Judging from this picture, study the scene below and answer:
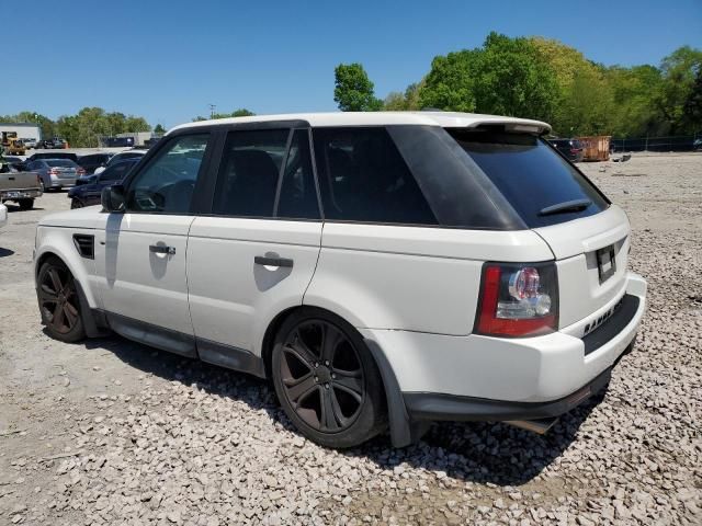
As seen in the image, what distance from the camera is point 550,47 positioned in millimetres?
75125

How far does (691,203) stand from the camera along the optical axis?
14.0 meters

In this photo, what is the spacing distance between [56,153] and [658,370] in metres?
33.9

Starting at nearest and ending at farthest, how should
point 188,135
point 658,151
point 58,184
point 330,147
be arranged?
point 330,147 < point 188,135 < point 58,184 < point 658,151

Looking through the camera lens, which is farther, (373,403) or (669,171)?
(669,171)

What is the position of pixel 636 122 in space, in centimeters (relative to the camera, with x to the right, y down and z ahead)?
(3818, -1883, 7250)

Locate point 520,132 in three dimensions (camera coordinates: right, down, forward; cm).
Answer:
(100, -77, 320)

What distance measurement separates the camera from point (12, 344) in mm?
5098

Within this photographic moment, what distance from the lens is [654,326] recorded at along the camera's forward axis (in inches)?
196

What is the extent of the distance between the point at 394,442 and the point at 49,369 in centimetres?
317

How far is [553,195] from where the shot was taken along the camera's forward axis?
115 inches

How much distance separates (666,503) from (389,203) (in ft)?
6.59

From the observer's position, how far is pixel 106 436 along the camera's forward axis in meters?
3.43

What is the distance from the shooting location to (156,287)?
3.95 m

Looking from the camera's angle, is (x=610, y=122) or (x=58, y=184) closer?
(x=58, y=184)

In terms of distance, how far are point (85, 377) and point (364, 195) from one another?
2892mm

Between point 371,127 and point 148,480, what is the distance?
230 cm

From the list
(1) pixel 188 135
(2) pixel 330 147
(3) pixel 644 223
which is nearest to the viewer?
(2) pixel 330 147

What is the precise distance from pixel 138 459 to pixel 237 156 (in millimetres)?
1992

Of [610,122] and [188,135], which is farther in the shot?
[610,122]

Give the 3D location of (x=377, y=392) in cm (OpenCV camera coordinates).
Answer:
(14, 69, 290)

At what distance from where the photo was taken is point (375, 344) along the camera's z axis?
280 centimetres

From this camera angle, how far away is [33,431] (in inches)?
139
